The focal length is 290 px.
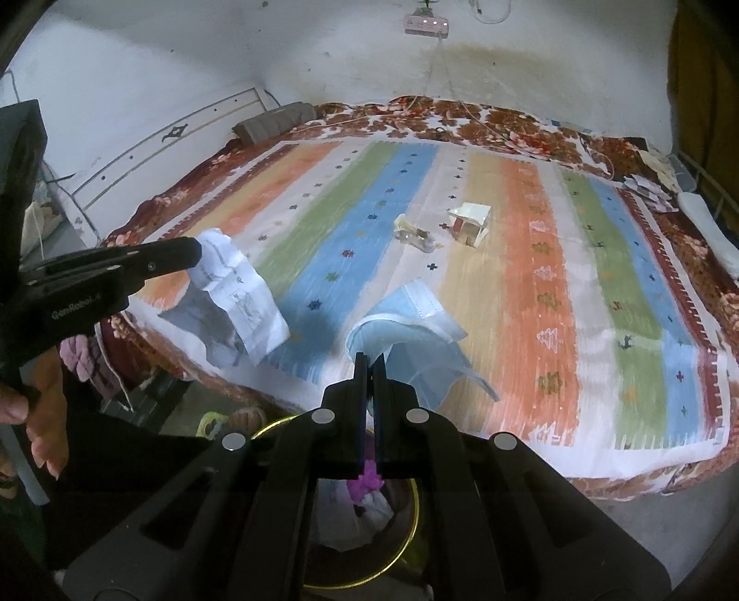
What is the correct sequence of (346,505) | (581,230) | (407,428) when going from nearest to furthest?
(407,428), (346,505), (581,230)

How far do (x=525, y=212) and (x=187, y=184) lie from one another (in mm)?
1087

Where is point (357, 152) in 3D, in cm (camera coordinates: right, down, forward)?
(-2.7, -43.5, 81.2)

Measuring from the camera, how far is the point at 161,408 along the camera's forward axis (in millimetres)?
772

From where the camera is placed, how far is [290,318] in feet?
1.287

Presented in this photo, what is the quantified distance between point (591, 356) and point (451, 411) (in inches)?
8.50

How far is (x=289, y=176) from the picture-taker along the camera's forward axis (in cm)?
75.2

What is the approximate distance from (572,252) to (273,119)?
4.226ft

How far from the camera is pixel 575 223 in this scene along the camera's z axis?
489mm

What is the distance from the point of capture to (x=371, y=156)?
77.8 cm

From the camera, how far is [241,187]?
0.753 metres

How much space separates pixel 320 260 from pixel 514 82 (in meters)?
1.110

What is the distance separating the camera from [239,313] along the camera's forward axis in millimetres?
166

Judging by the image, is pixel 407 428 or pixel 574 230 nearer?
pixel 407 428

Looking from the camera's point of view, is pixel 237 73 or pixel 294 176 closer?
pixel 294 176

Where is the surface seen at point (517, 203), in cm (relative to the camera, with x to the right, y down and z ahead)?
(33.8, -19.9, 54.8)

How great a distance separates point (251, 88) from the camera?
3.816ft
